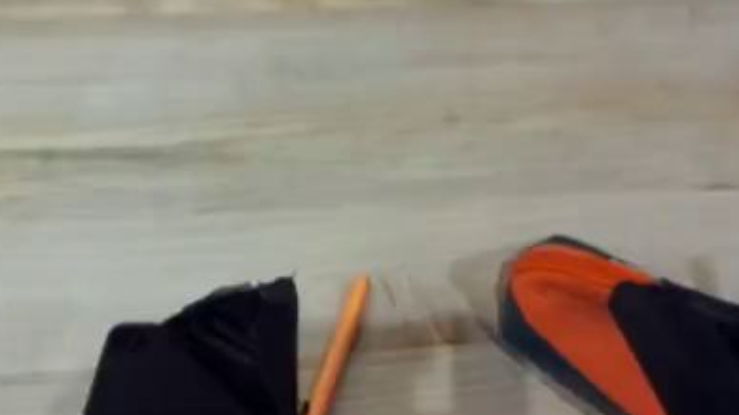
<question>what is distance between the bag located at 580,324 and the pen located at 334,362
[centimetres]</question>
<answer>13.8 cm or so.</answer>
<question>Depth reading at the bag located at 580,324 (centimetres)?</question>
<answer>Looks like 38.7 cm.</answer>
<question>How far does the camera sit from the pen located at 334,362 (centimetres)?</question>
<answer>39.9 cm or so.</answer>
<question>Point 559,203 — depth (centimetres)?</question>
<answer>Approximately 45.4 cm.</answer>
<question>Depth-wise, point 285,252 or point 677,105: which comes first?</question>
<answer>Point 285,252.</answer>
